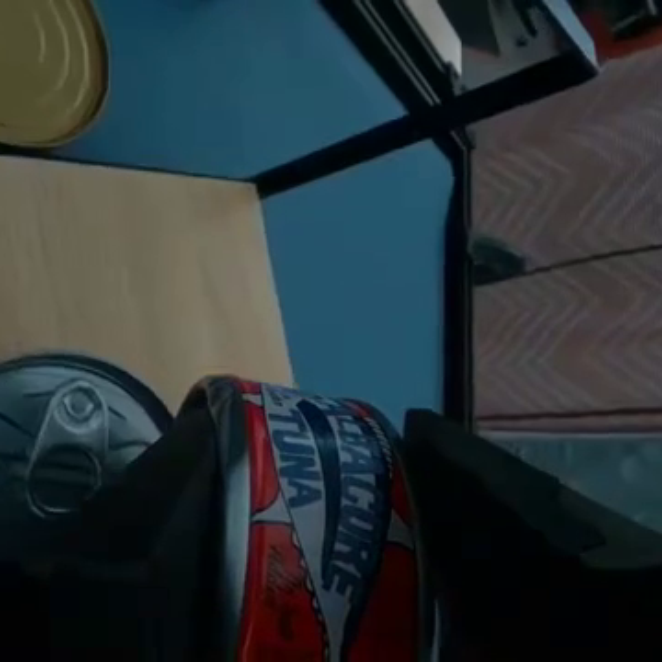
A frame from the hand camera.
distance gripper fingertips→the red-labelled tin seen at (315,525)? Looks like 2.6 centimeters.
